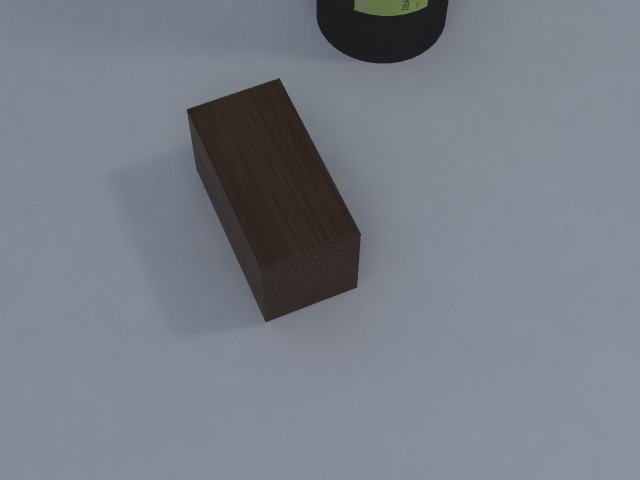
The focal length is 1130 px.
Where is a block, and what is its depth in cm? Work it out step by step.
Location: (274, 199)
Edge pixels: (230, 94), (322, 299)
Apparent size = √((322 − 230)² + (299 − 94)²) = 225 px
Physical size ≈ 11.1 cm
Depth = focal length × physical size / apparent size = 1130 × 11.1 / 225 = 55.7 cm
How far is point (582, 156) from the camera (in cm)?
60.7
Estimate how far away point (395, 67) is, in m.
0.64
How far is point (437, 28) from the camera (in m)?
0.64
